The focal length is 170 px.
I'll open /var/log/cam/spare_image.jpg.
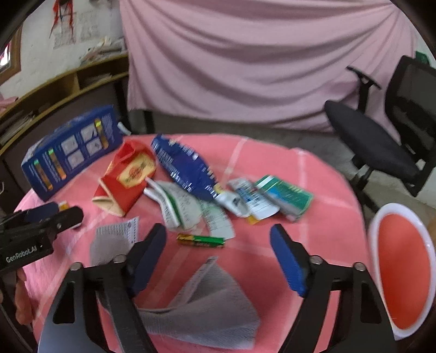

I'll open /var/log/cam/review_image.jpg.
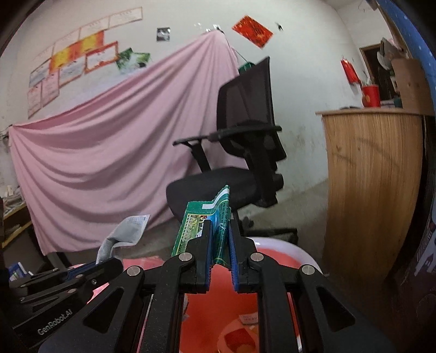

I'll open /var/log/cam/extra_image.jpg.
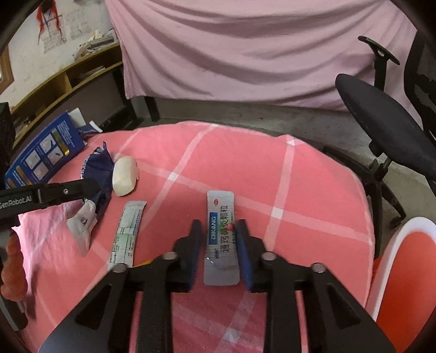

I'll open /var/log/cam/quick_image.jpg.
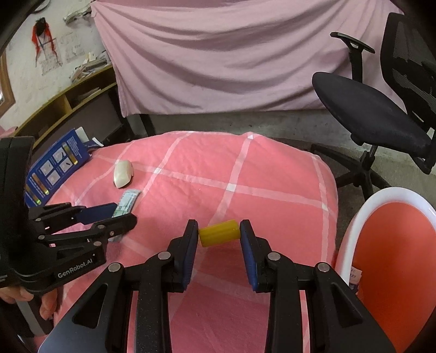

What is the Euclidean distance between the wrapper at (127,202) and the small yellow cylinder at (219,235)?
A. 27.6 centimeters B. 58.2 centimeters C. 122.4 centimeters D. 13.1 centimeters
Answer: D.
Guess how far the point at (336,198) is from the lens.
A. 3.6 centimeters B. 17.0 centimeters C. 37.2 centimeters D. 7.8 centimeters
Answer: B.
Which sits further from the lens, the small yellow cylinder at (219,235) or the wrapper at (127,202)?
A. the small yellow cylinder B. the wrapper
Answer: B.
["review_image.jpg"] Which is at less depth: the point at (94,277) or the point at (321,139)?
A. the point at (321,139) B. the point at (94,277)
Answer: B.
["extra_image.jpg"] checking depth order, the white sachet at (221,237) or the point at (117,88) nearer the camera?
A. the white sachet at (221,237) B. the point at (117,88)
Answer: A.
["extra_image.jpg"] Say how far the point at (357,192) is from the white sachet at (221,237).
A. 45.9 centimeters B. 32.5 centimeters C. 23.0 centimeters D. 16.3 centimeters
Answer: D.
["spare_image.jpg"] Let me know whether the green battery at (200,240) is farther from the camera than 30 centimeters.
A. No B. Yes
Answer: A.
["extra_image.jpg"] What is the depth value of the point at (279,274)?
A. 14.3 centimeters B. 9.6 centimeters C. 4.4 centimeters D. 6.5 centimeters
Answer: D.
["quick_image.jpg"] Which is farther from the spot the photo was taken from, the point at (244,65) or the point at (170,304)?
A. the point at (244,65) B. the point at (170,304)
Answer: A.
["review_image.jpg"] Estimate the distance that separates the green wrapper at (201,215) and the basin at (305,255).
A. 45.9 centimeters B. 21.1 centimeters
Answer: B.
